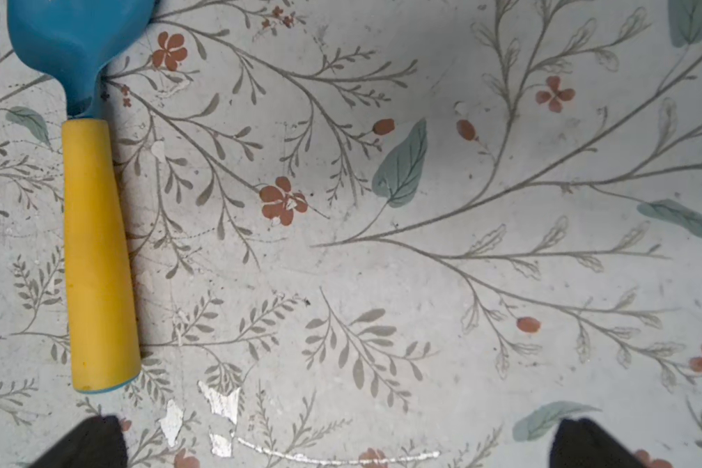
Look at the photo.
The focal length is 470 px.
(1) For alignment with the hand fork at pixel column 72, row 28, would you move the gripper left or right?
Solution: Left
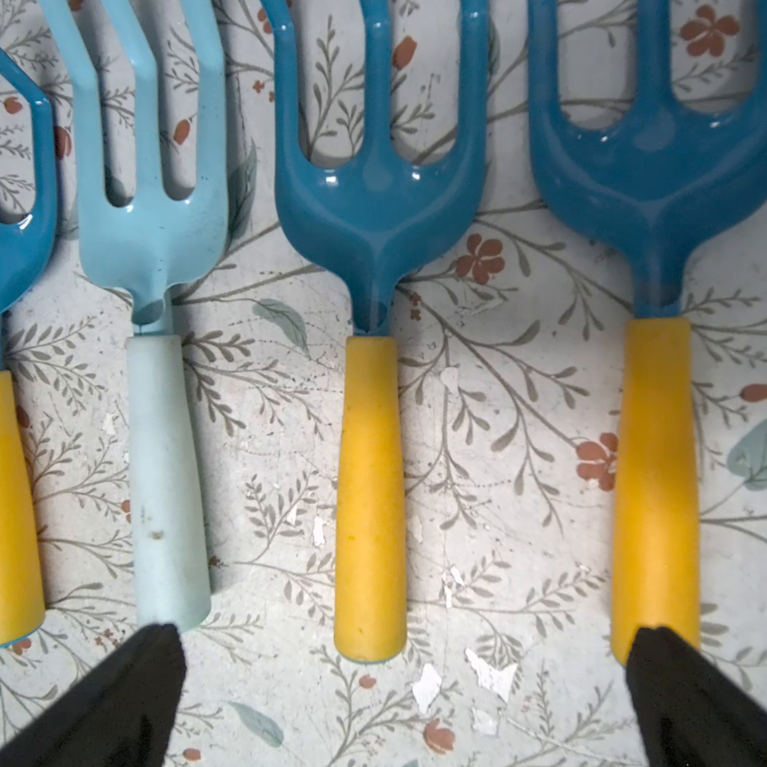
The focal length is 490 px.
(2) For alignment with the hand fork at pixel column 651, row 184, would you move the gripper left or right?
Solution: Right
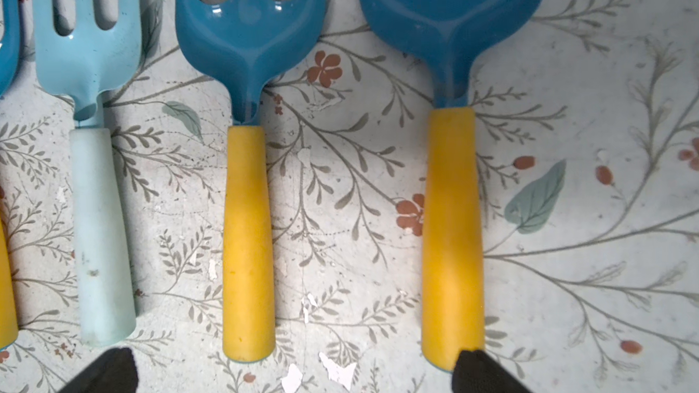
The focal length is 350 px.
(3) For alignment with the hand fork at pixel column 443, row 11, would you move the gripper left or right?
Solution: Right
